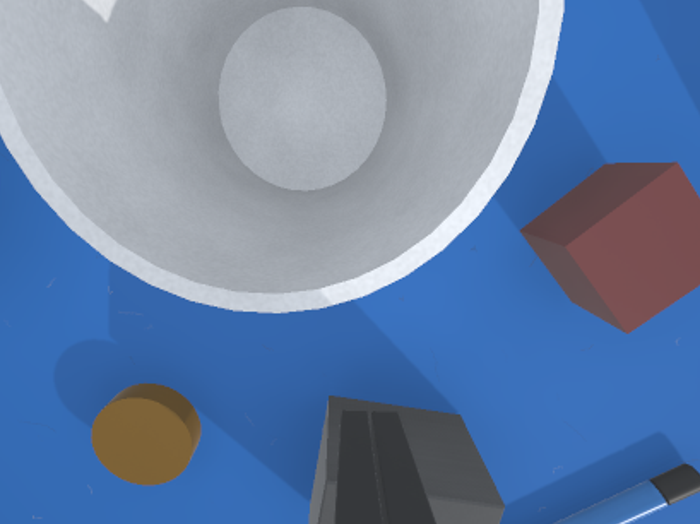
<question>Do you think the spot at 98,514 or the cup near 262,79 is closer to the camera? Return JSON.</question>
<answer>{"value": "cup near 262,79"}</answer>
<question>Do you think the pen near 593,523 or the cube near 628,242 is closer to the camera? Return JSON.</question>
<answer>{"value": "cube"}</answer>
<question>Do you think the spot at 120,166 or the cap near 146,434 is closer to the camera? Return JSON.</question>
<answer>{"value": "spot at 120,166"}</answer>
